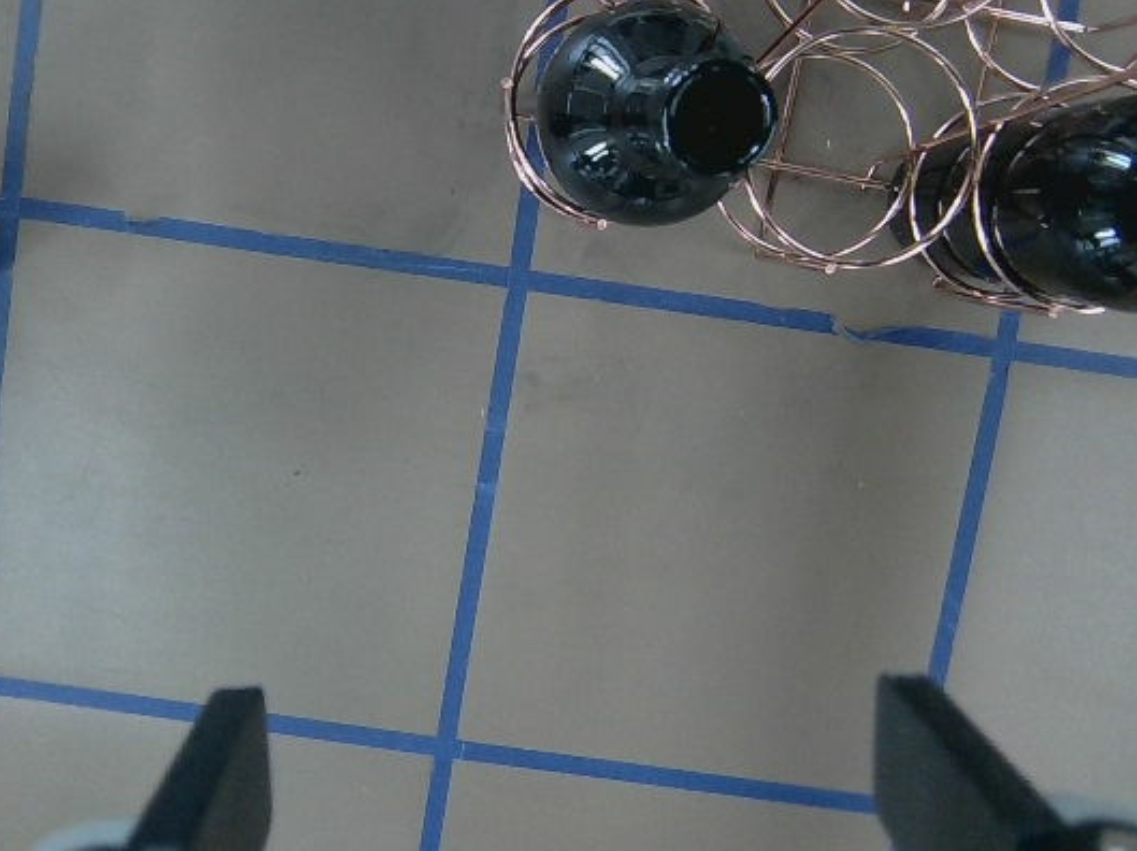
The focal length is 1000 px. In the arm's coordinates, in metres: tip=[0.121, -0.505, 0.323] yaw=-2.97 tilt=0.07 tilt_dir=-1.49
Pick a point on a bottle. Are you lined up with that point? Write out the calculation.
Bottle: at (654, 108)
Spot straight below the gripper: (513, 425)
Offset right in the image ~ 0.028 m
Offset up in the image ~ 0.107 m
Image right, in the arm's axes = (cos(yaw), sin(yaw)) = (cos(-2.97), sin(-2.97)) = (-0.985, -0.171)
Image up, in the arm's axes = (-sin(yaw), cos(yaw)) = (0.171, -0.985)
Move = offset right * image right + offset up * image up = 0.028 * (-0.985, -0.171) + 0.107 * (0.171, -0.985) = (-0.009, -0.110) m
Goal = tip + move = (0.121, -0.505) + (-0.009, -0.110) = (0.112, -0.615) m
Length of the move = sqrt((-0.009)**2 + (-0.110)**2) = 0.110 m
Lined up (within 0.02 m)? 0.110 >= 0.02, so no
